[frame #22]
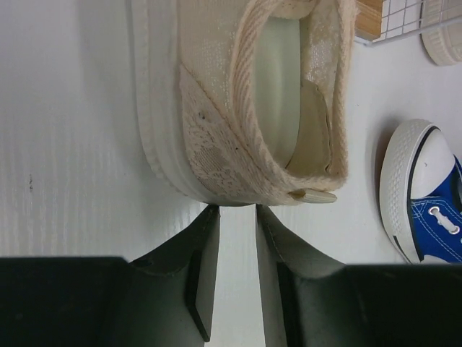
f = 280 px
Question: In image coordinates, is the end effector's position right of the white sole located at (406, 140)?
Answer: No

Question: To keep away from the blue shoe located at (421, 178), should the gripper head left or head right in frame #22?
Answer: Left

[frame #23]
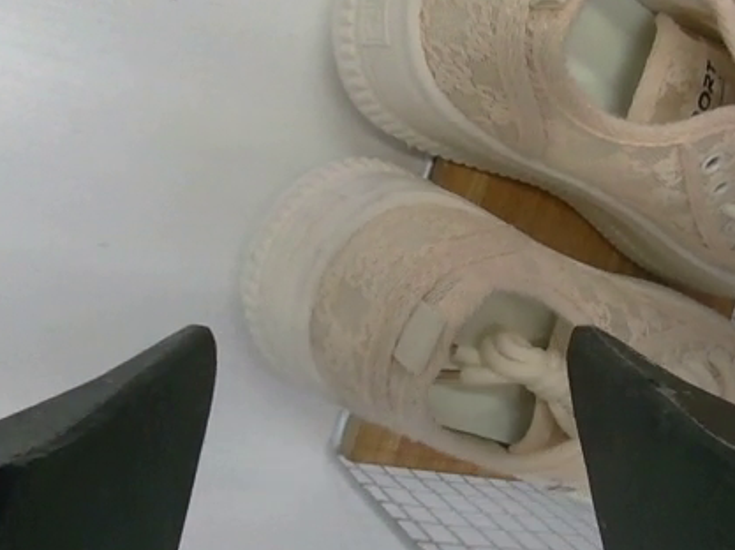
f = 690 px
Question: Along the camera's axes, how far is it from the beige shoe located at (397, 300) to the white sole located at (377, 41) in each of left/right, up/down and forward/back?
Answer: 1 cm left; 7 cm up; 2 cm forward

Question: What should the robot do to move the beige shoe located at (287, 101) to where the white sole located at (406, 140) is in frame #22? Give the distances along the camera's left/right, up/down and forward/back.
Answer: 12 cm right; 0 cm down; 11 cm forward

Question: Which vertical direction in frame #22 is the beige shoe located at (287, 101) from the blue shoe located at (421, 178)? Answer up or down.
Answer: Up

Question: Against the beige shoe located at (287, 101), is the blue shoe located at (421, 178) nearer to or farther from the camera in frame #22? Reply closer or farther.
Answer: Farther

